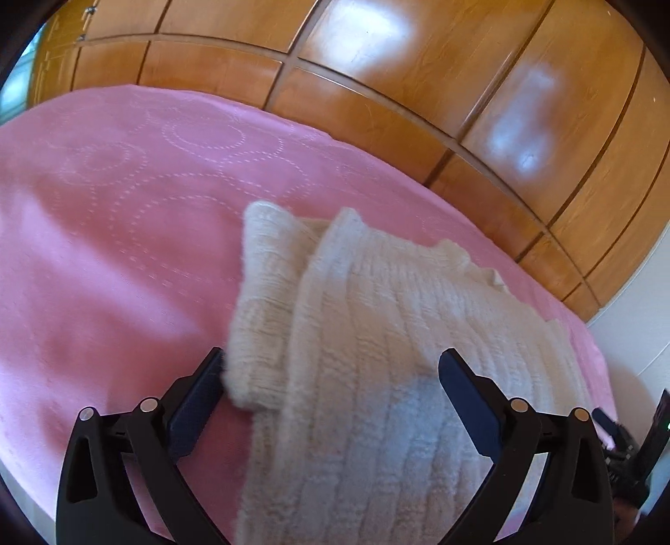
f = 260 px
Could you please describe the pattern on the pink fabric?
It has swirling, curved lines made up of small dots or dashes.
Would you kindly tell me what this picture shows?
A cream knitted garment lies on a pink cloth-covered surface in front of wooden panelling, with black gripper fingers in the foreground.
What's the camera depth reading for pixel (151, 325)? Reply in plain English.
About 3.8 inches from the camera.
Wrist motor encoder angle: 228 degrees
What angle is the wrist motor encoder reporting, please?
The wrist motor encoder is reporting 228 degrees.
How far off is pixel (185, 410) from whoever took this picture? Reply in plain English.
Its depth is about 2.6 inches.
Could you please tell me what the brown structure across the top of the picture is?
Glossy wooden panelling
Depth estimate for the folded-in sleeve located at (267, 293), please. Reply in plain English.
It's 4.7 inches away.
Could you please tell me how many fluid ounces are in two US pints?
There are 32 US fluid ounces in two US pints.
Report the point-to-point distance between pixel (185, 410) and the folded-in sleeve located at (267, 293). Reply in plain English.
roughly 2.6 inches
